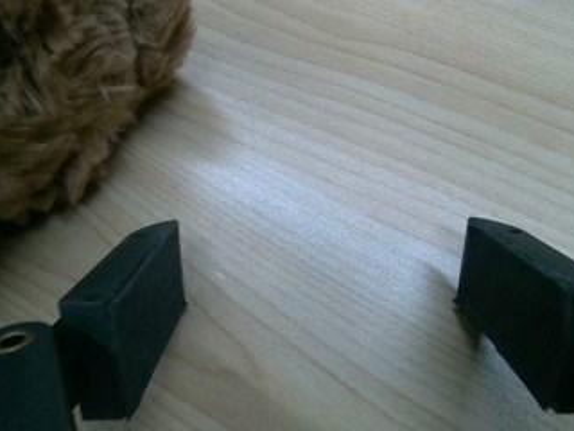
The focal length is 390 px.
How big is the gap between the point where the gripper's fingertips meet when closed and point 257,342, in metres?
0.035

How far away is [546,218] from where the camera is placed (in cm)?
12.8

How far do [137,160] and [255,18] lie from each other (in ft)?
0.285

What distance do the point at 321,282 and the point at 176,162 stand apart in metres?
0.066

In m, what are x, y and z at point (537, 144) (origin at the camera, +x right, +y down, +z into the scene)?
(0.092, -0.026, 0.141)

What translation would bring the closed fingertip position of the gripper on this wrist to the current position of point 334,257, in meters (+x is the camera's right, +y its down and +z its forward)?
(0.005, 0.007, 0.008)

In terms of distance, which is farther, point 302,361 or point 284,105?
point 284,105

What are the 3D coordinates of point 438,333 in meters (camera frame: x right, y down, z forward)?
(0.044, 0.034, 0.112)

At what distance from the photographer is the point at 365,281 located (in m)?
0.117

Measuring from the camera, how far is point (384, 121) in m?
0.144

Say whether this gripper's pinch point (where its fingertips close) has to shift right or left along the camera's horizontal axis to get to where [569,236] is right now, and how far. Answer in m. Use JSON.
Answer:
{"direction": "right", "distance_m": 0.082}

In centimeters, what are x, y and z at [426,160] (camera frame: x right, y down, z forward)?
(4.9, -1.9, 13.6)

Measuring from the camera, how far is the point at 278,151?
0.138 m

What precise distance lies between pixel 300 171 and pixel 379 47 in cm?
7.2

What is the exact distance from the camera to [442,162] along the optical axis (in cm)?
13.6

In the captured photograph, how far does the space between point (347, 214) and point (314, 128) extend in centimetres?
3.7

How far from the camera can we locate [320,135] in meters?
0.141

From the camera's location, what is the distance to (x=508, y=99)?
150 mm

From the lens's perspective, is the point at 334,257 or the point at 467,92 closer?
the point at 334,257

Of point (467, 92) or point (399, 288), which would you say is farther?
point (467, 92)

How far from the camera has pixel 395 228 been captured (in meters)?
0.124

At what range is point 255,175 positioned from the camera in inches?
5.28

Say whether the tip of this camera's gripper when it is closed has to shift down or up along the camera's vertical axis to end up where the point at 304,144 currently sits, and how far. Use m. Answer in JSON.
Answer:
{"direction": "up", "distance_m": 0.032}

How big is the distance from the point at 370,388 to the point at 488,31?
156mm

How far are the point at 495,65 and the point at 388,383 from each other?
133 millimetres
